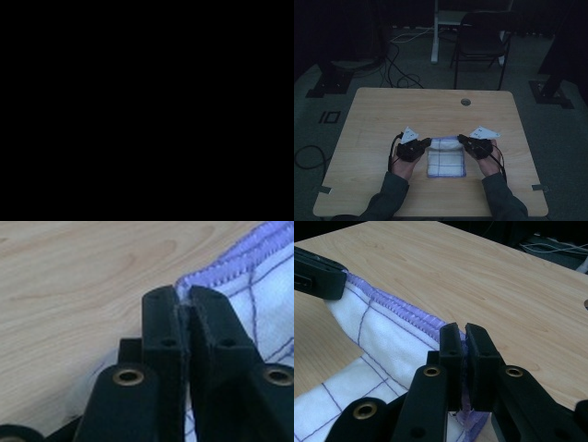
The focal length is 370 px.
Looking through the camera, point [50, 417] is about 18.9 cm away.
Point [12, 302] has a depth from the camera of 23.1 cm.
Between point [70, 386] and point [260, 312], the one that comes first in depth is point [260, 312].
Between point [154, 225] and point [274, 288], the one that lies farther from the camera is point [154, 225].
The photo places point [164, 259] at a depth of 28.6 cm.
The distance from point [274, 288] to point [164, 259] is 15.7 cm.
Measured in 3D, the distance from point [70, 386] to point [154, 225] is 17.1 cm.
The distance separating point [50, 417] and point [260, 312] is roughly 11.5 cm.
